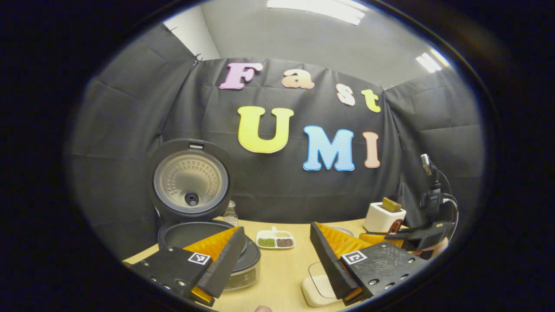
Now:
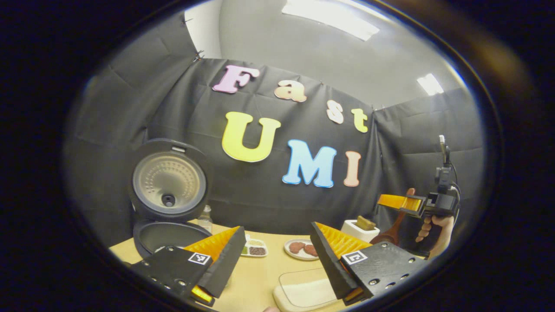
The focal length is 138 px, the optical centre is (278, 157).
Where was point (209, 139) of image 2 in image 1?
[225, 136]
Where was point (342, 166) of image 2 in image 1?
[361, 148]
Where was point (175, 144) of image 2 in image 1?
[192, 141]
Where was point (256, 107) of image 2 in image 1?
[266, 99]
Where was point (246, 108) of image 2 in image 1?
[257, 101]
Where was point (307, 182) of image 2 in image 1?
[328, 167]
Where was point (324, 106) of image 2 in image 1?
[334, 90]
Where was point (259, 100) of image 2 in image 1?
[268, 92]
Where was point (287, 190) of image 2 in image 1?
[309, 178]
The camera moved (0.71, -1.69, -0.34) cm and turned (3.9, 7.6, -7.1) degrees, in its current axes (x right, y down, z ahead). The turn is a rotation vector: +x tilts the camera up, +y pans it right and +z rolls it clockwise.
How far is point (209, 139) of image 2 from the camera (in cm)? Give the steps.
In image 1: (225, 136)
Lens distortion: too large to triangulate
Estimated depth ≈ 78.1 cm
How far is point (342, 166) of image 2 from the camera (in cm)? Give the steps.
In image 1: (361, 148)
Lens distortion: too large to triangulate
Estimated depth ≈ 95.5 cm
